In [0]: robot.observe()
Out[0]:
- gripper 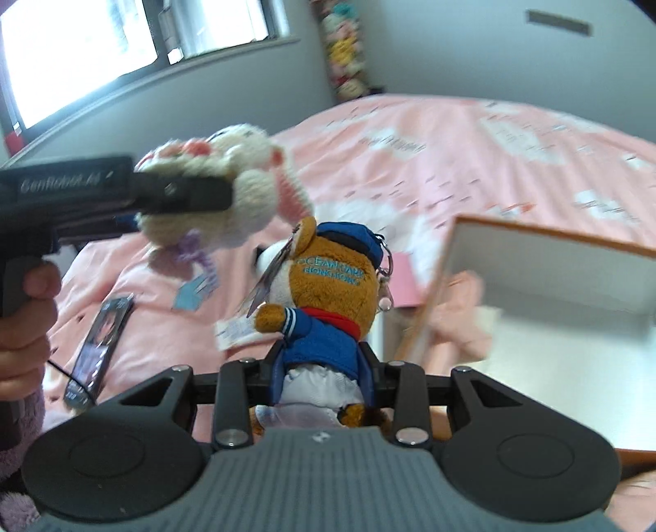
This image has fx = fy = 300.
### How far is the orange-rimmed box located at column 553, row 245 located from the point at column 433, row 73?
approx. 80.0 inches

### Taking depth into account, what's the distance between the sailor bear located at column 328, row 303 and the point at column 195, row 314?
approx. 11.7 inches

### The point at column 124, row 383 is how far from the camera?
approx. 10.2 inches

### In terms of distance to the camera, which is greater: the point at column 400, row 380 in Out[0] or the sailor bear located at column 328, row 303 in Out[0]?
the sailor bear located at column 328, row 303 in Out[0]

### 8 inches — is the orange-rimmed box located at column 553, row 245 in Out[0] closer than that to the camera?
nope

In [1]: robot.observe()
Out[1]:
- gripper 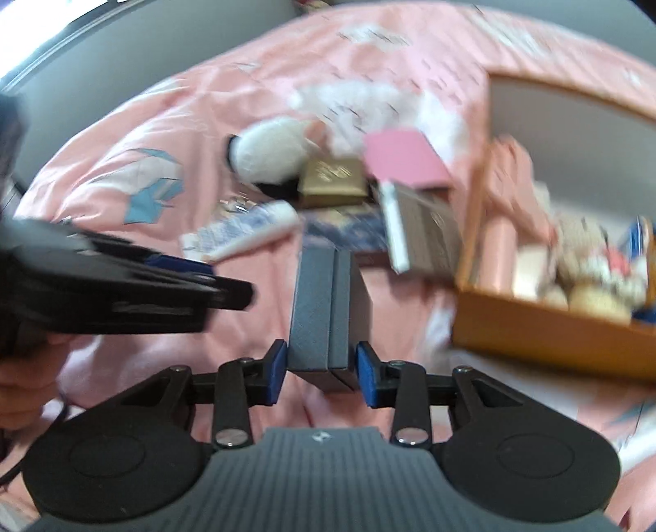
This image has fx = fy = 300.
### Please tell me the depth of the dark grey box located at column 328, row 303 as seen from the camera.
approx. 5.7 inches

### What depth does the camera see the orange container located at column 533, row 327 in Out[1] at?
approx. 5.2 inches

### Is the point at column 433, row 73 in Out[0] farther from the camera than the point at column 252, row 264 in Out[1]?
yep

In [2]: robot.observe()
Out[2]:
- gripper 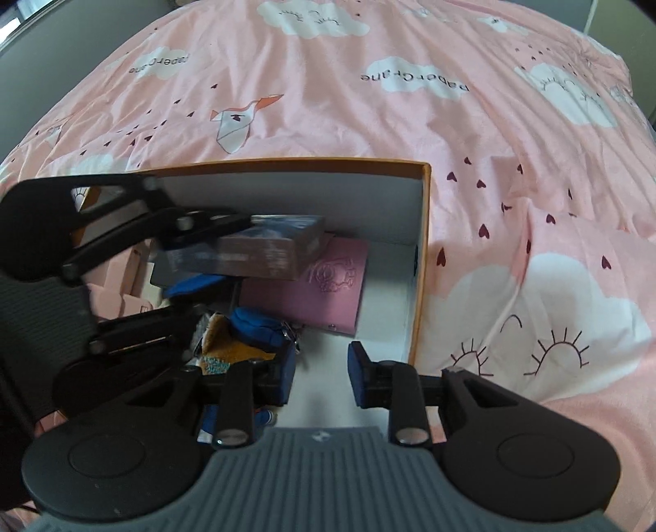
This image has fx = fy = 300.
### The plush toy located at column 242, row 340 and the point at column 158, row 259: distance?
approx. 4.8 inches

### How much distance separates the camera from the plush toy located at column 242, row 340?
approx. 8.3 inches

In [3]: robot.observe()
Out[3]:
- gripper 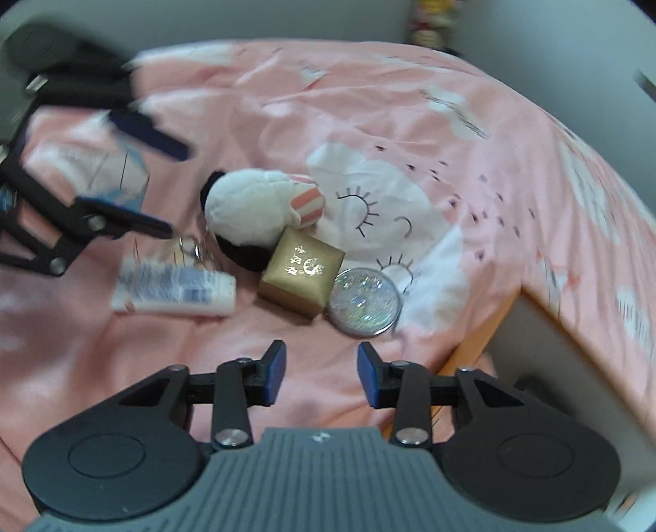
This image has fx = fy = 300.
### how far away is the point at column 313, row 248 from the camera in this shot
approx. 10.7 inches

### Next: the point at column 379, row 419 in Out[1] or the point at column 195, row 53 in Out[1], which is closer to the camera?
the point at column 379, row 419 in Out[1]

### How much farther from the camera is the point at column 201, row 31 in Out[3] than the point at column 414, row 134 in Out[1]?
24.9 inches

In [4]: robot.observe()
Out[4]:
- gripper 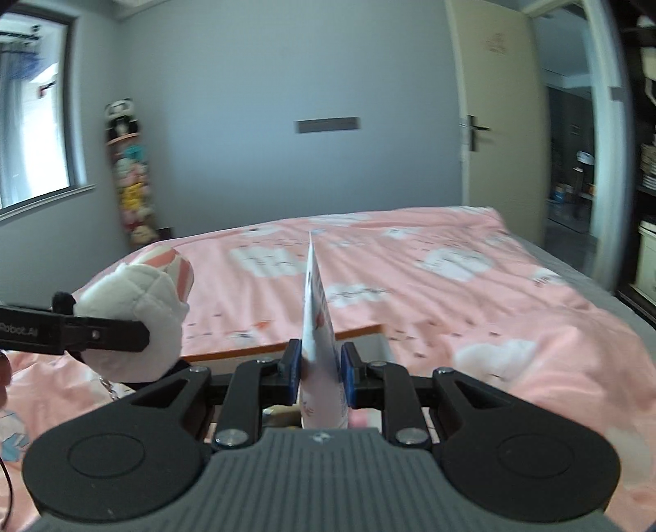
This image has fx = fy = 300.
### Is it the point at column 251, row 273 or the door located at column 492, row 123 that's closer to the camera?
the point at column 251, row 273

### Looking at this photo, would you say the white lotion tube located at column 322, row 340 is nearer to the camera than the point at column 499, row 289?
yep

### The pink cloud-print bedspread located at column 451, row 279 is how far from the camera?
approx. 28.5 inches

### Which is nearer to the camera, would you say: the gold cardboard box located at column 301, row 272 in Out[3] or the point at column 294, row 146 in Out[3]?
the gold cardboard box located at column 301, row 272 in Out[3]

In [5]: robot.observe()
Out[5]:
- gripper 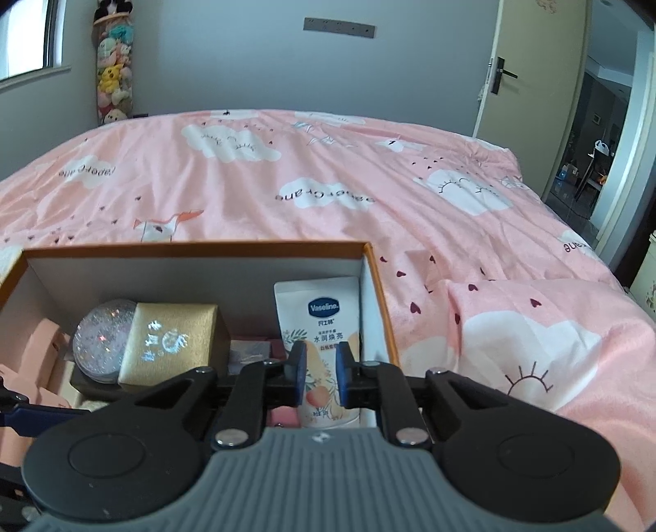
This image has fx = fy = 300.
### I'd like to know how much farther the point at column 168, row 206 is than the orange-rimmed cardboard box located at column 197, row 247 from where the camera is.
approx. 9.3 inches

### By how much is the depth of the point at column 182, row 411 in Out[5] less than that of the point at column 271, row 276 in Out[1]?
8.9 inches

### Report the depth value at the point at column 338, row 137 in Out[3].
approx. 13.9 inches

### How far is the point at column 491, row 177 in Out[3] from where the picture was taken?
approx. 16.3 inches

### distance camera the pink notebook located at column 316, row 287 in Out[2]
approx. 9.8 inches

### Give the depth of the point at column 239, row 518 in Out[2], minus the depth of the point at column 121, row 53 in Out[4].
-62.8 inches

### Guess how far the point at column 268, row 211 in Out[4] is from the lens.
approx. 87.0 inches

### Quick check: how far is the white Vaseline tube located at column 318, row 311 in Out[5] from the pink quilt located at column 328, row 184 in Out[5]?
approx. 15.0 inches

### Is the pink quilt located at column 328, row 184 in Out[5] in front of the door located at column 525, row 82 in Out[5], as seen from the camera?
yep

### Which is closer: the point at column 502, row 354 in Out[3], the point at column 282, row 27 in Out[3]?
the point at column 502, row 354 in Out[3]

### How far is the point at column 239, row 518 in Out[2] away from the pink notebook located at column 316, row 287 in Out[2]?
approx. 8.5 inches

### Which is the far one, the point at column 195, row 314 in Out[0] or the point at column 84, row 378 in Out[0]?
the point at column 195, row 314 in Out[0]

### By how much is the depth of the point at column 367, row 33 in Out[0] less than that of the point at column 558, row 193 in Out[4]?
92.1 inches

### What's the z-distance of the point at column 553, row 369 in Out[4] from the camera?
approx. 11.0 inches

